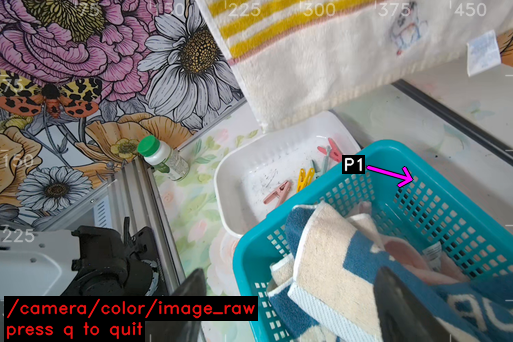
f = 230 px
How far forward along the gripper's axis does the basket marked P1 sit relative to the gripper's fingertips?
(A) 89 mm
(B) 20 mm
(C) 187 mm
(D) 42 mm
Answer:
(C) 187 mm
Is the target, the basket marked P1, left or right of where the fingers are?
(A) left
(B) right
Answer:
(B) right
